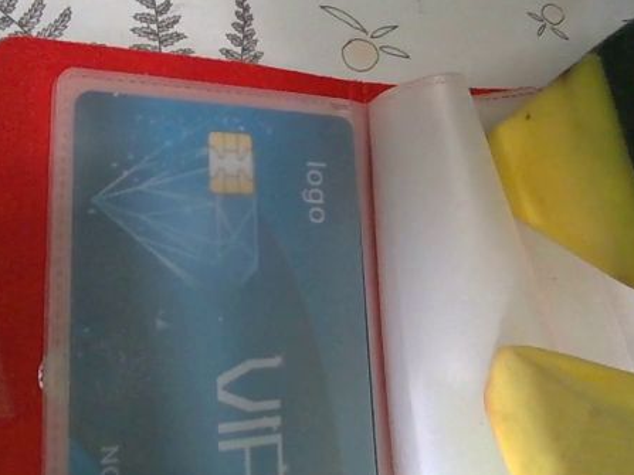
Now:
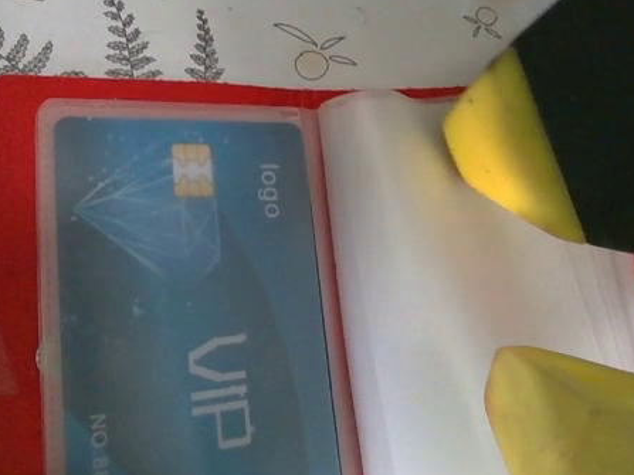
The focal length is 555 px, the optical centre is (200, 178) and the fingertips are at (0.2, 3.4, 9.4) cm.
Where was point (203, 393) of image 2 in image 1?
[231, 424]
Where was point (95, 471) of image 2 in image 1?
out of view
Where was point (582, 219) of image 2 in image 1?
out of view
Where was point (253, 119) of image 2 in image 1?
[299, 109]
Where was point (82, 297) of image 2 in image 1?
[98, 304]
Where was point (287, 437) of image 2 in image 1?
out of view
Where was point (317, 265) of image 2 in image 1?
[363, 283]
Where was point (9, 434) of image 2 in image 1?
[1, 467]
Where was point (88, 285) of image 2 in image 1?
[101, 290]
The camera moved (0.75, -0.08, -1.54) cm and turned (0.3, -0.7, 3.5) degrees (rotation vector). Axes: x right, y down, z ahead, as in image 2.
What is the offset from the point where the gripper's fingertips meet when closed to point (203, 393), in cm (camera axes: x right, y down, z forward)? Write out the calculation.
In image 1: (231, 424)
Lens distortion: small
Without the rotation = (231, 424) rotated by (-0.3, 0.7, -3.5) degrees = (253, 425)
Parallax in x = 253 - 203 = 50 px
Pixels from centre = 253 - 200 = 53 px
Depth = (focal length * move right - pixels from centre * move ahead) / parallax = (555 * 0.75 - 53 * (-1.54)) / 50 = (416.25 - (-81.62)) / 50 = 497.87 / 50 = 10.0 cm
Right of the camera = (x - centre x) * depth / focal length = (203 - 200) * 10.0 / 555 = 0.1 cm
Down from the camera = (y - centre y) * depth / focal length = (393 - 178) * 10.0 / 555 = 3.9 cm
From the fingertips = (right, down, depth) - fingertips = (0.1, 3.9, 10.0) - (0.2, 3.4, 9.4) = (-0.1, 0.5, 0.6) cm
Between the fingers? yes
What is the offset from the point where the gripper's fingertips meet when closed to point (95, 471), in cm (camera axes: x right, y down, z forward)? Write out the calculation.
In image 1: out of view, so can't triangulate
Depth ~ 10.1 cm
Right of the camera = (x - centre x) * depth / focal length = (95 - 200) * 10.1 / 555 = -1.9 cm
Down from the camera = (y - centre y) * depth / focal length = (471 - 178) * 10.1 / 555 = 5.3 cm
From the fingertips = (right, down, depth) - fingertips = (-1.9, 5.3, 10.1) - (0.2, 3.4, 9.4) = (-2.1, 1.9, 0.7) cm
Between the fingers? no
